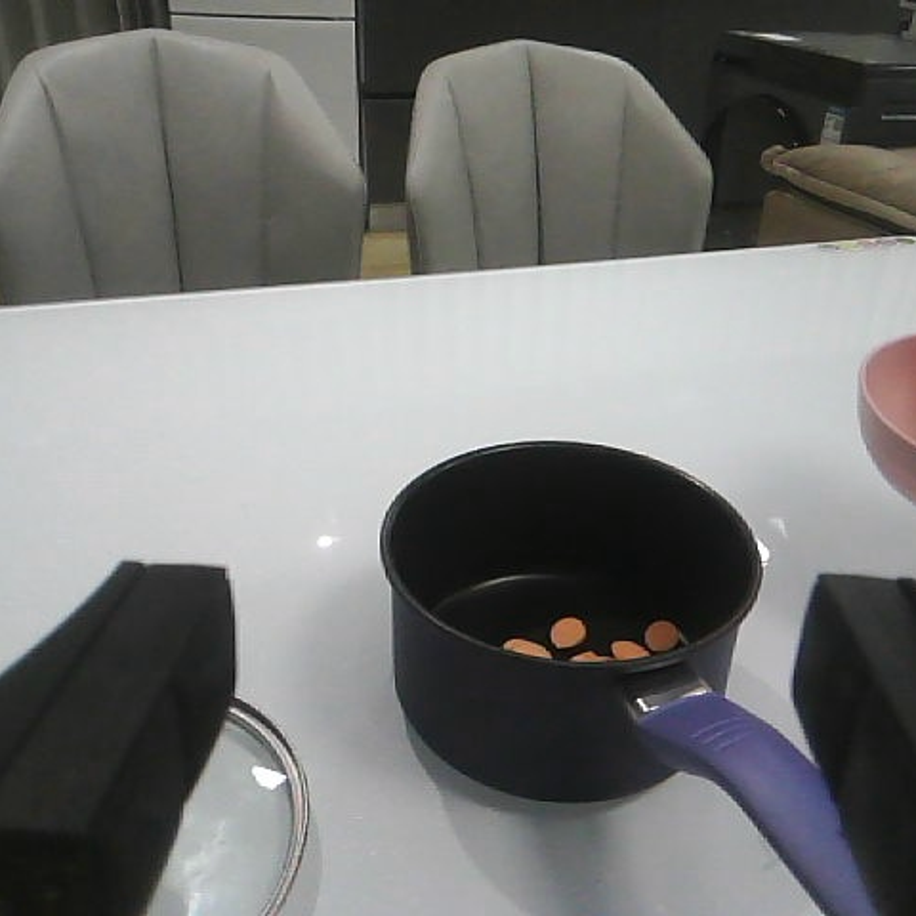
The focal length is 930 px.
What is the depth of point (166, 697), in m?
0.085
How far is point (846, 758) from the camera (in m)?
0.093
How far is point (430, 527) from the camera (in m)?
0.473
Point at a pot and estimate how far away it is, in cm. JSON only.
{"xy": [518, 539], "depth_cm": 51.0}
